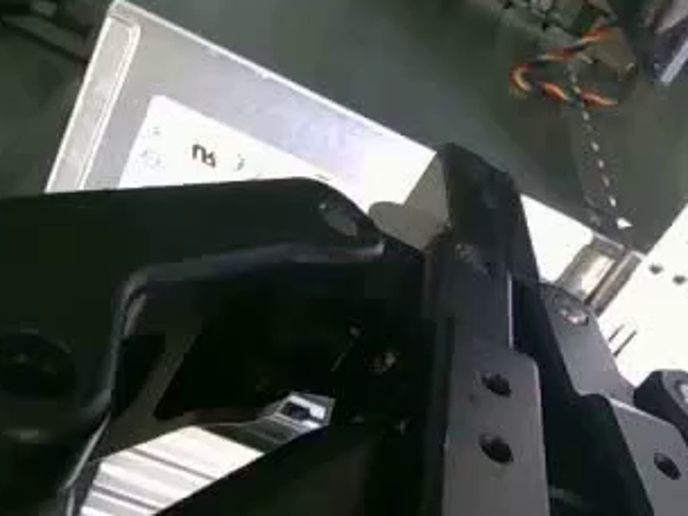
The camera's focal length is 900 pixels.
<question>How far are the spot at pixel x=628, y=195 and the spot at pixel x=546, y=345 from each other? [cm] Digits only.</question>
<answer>13.8</answer>
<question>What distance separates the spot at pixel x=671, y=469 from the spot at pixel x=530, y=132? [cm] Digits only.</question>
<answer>18.0</answer>
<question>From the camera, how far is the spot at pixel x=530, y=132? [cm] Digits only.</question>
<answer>26.0</answer>
